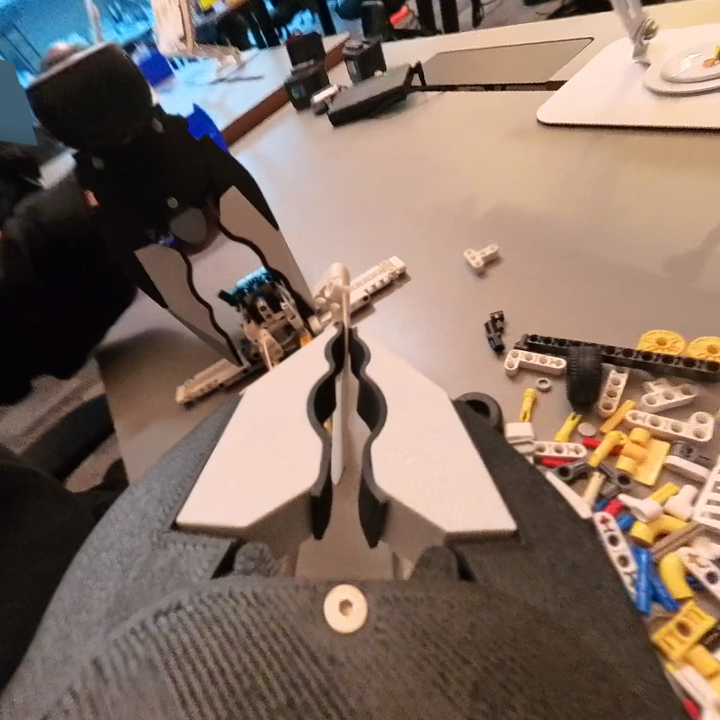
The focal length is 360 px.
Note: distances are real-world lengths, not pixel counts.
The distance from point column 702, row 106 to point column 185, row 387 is 49 centimeters.
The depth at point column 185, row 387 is 32 centimeters.
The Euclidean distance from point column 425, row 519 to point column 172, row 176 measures 25 centimeters.
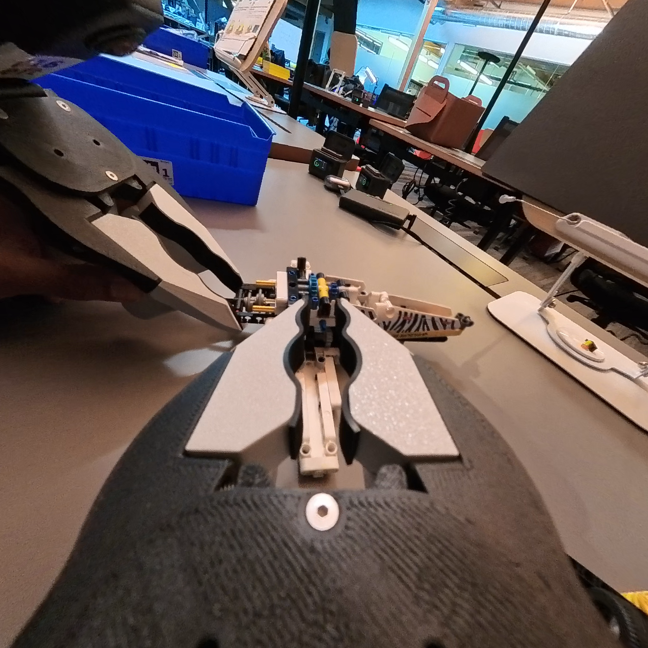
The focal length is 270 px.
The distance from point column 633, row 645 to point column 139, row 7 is 34 centimeters.
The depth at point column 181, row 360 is 20 centimeters.
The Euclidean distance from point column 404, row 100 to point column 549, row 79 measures 429 centimeters.
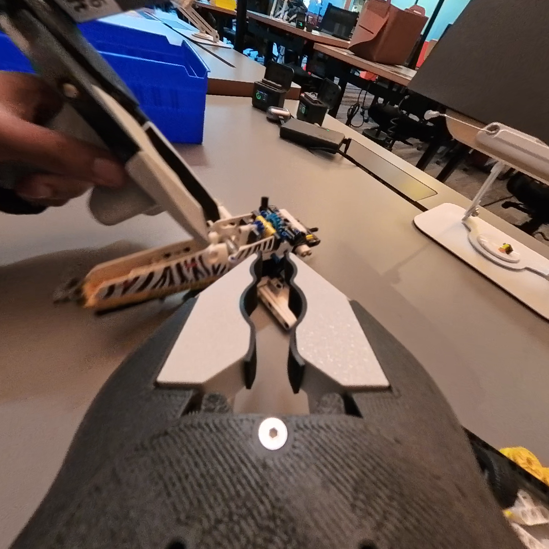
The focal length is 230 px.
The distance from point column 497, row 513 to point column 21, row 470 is 20 centimeters.
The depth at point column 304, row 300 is 9 centimeters.
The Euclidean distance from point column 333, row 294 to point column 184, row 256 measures 12 centimeters.
